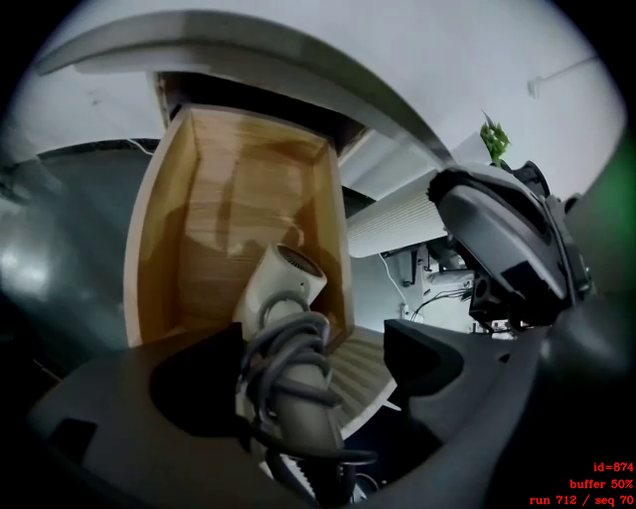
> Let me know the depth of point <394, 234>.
about 28.0 in
